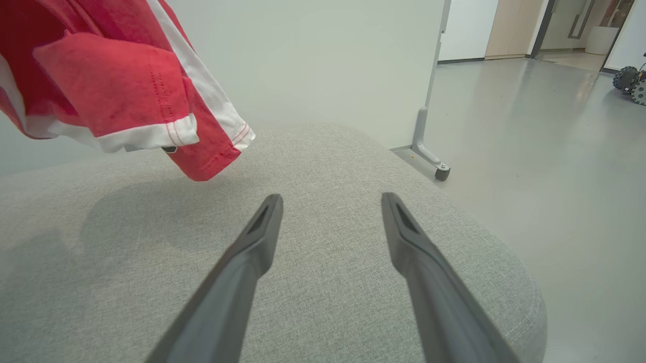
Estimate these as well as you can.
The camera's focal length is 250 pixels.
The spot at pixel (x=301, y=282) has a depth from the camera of 212 millimeters.
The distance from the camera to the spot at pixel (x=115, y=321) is 181 millimeters.
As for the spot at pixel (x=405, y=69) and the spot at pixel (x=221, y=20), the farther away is the spot at pixel (x=405, y=69).
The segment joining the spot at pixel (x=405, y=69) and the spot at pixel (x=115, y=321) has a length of 942 millimeters.
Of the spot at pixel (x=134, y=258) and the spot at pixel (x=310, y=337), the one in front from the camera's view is the spot at pixel (x=310, y=337).
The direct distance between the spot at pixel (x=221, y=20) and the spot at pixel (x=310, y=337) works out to 713 millimeters.
